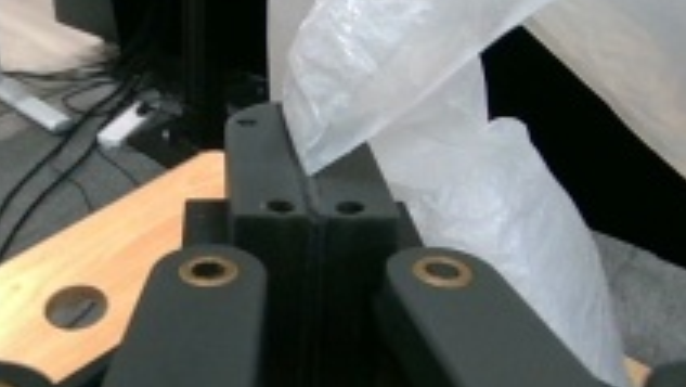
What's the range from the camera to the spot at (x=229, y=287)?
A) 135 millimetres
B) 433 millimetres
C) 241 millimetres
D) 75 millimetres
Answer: D
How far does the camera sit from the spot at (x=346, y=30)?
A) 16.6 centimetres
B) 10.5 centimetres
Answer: B
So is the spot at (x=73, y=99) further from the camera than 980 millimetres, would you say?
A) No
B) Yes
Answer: B
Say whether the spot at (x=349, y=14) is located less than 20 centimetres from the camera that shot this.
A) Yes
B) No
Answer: A
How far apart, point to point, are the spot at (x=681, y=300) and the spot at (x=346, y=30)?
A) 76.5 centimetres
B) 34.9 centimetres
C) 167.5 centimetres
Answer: C
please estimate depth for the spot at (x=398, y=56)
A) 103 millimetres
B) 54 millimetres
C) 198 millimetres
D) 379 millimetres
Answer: A
